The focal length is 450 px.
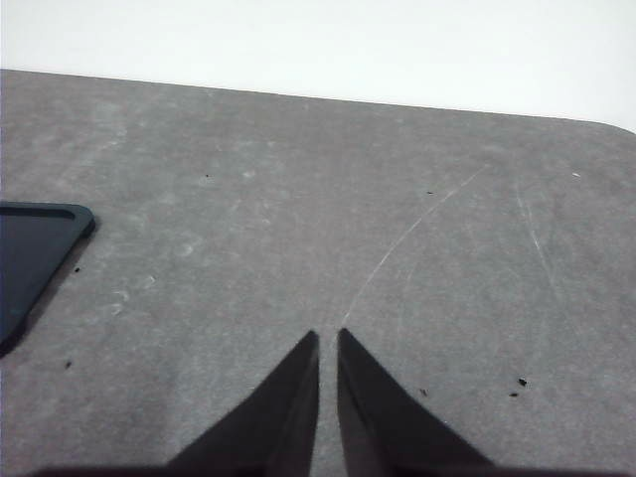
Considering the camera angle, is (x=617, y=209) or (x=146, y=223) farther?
(x=617, y=209)

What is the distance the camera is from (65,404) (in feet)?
0.747

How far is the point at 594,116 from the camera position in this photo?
71.9cm

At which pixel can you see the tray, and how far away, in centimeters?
(30, 249), 31.8 centimeters

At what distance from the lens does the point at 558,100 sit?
27.68 inches

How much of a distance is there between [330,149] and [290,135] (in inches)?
2.29

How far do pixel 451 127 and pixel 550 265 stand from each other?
1.048ft

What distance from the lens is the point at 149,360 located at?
0.839ft

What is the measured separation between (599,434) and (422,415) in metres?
0.224

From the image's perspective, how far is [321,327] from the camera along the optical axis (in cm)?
29.0

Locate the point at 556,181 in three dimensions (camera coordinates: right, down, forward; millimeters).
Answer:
(267, -65, 521)

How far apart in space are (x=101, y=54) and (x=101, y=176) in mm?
327

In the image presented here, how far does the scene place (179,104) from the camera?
60.0 cm

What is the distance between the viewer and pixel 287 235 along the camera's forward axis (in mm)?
373

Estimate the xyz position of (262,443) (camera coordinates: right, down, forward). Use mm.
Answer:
(-10, 33, 71)

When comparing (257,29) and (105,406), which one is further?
(257,29)

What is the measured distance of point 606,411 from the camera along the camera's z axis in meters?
0.257

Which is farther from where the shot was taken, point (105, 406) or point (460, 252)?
point (460, 252)
